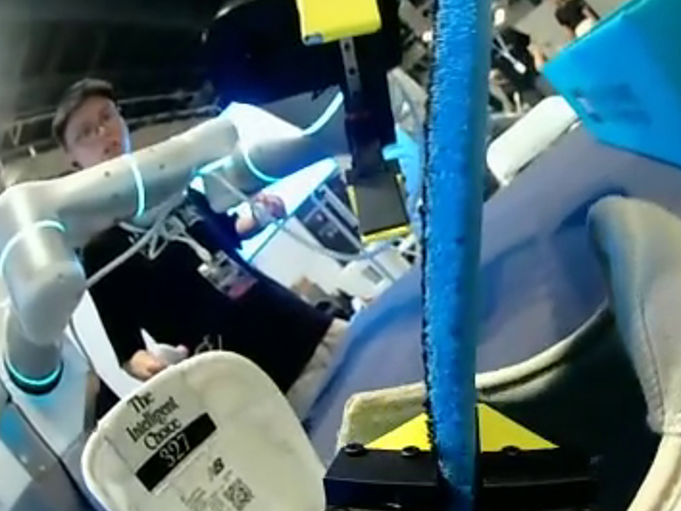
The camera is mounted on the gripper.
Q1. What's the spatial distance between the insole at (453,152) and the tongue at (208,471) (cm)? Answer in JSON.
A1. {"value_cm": 11.9}

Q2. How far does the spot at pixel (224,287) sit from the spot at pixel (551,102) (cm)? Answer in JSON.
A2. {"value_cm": 134.2}

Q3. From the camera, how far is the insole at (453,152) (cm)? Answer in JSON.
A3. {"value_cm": 6.1}

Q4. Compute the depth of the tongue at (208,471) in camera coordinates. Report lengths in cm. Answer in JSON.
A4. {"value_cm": 11.4}

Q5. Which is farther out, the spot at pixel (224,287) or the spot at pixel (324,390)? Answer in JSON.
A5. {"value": "spot at pixel (224,287)"}

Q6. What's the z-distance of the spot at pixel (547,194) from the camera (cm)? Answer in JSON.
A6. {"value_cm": 50.3}

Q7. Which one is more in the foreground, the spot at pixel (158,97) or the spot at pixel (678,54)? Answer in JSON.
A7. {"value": "spot at pixel (678,54)"}

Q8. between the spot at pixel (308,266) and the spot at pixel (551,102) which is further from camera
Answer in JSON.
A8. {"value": "spot at pixel (308,266)"}

